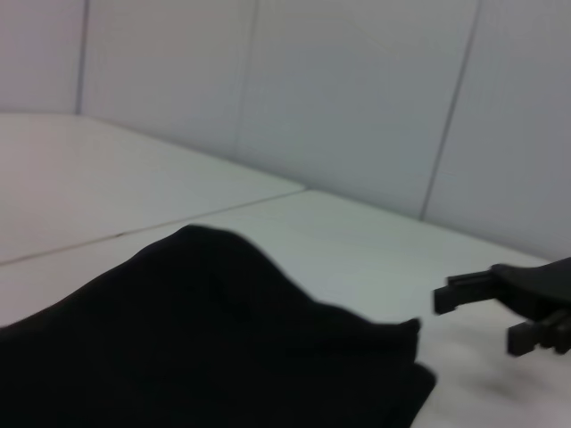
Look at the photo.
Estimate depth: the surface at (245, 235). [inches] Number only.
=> 24.5
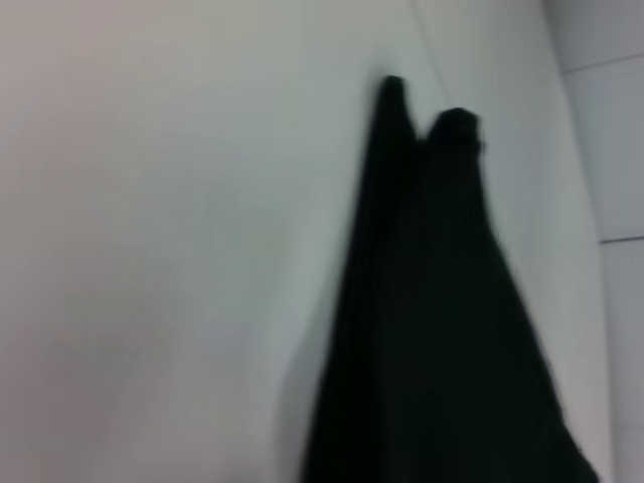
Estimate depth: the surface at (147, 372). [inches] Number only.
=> 5.9
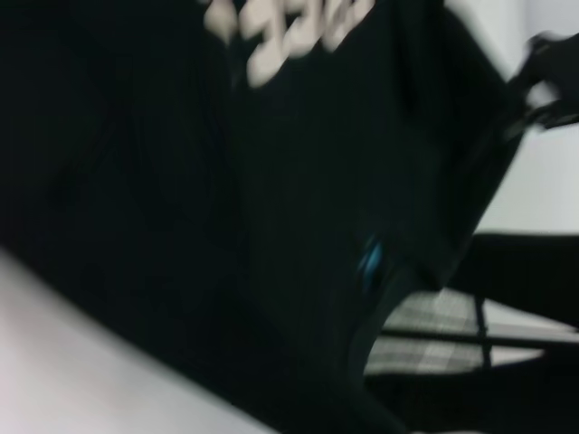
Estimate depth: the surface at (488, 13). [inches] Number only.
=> 24.8
